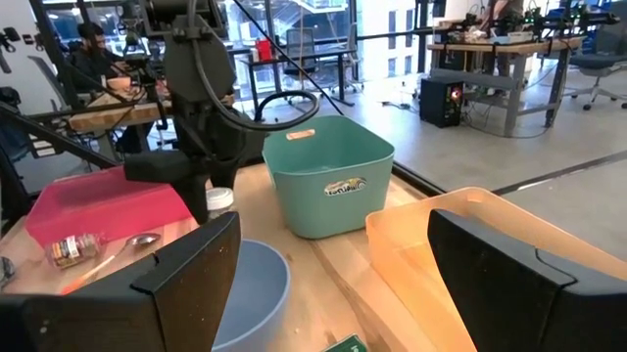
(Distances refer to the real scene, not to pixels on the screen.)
[INFO] the point at (467,276)–the point at (593,184) distance: 291 cm
[INFO] the point at (381,121) distance from viewpoint: 405 cm
[INFO] depth to the point at (605,196): 210 cm
[INFO] the point at (593,184) observed depth: 224 cm
[INFO] lens-to-point at (467,276) distance: 9 cm
[INFO] the point at (579,201) camera distance: 206 cm
[INFO] the point at (166,237) range from camera: 52 cm
[INFO] the point at (327,38) camera depth: 490 cm
